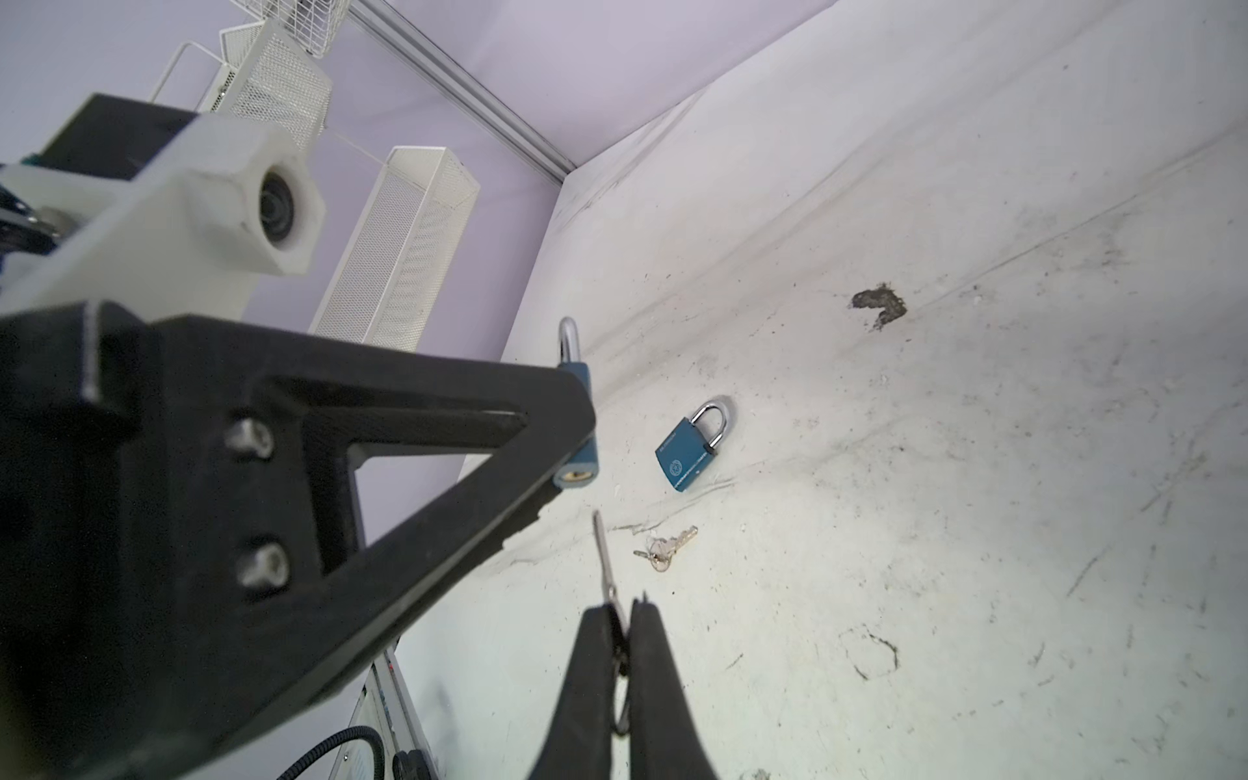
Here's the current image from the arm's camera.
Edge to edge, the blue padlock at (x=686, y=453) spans 0.035 m.
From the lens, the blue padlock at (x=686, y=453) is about 0.304 m away.
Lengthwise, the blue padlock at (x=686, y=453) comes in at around 0.062 m.
